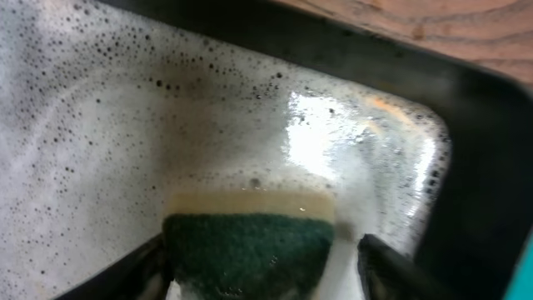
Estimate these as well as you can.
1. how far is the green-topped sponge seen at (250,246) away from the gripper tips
11 mm
